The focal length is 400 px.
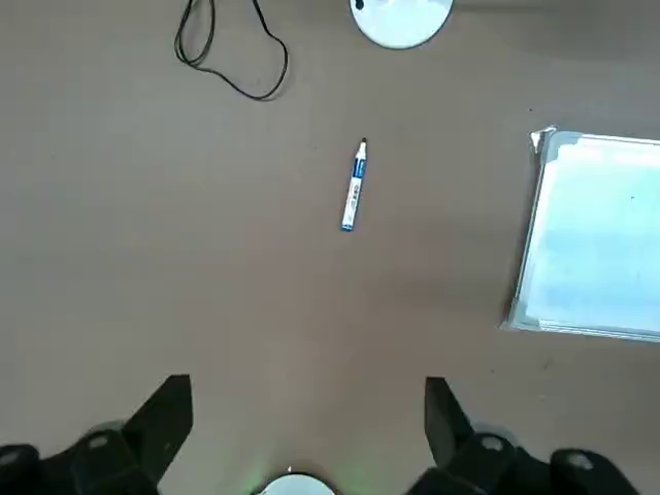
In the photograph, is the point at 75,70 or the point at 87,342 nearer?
the point at 75,70

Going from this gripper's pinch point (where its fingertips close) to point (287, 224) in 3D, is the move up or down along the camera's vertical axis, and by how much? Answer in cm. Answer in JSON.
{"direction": "up", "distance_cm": 9.5}

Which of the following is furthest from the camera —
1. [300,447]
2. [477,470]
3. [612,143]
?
[300,447]

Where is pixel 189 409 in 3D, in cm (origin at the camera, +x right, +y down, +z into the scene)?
(-5.0, 5.6, 14.1)

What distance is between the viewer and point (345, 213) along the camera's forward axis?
594mm

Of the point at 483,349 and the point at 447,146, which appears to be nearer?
the point at 447,146

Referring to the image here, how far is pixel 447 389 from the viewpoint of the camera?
0.126 metres

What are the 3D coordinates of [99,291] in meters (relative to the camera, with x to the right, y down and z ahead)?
(-0.380, 0.062, 0.650)

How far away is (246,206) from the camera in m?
0.611

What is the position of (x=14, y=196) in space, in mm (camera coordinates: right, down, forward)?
(-500, -90, 626)

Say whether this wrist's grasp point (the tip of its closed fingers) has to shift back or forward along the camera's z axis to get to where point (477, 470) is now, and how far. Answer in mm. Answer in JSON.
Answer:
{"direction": "back", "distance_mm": 70}

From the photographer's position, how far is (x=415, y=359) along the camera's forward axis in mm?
646

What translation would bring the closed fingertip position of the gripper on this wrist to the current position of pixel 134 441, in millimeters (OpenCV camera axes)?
(-44, 0, -50)

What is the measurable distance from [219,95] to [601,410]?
2.557 feet

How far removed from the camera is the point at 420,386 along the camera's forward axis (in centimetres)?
65.4

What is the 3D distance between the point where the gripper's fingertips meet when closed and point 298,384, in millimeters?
537

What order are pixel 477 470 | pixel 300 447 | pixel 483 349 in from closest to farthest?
pixel 477 470 < pixel 483 349 < pixel 300 447

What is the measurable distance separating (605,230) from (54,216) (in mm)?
843

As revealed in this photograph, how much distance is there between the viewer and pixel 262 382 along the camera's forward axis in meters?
0.667

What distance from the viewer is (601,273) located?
1.947 feet

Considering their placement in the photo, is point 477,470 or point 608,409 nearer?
point 477,470

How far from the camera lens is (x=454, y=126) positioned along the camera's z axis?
573 millimetres

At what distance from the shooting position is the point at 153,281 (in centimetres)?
64.2

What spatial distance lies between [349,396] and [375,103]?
1.520 ft

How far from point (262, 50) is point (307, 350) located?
459 millimetres

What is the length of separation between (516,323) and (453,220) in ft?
0.614

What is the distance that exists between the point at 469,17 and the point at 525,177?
0.776 ft
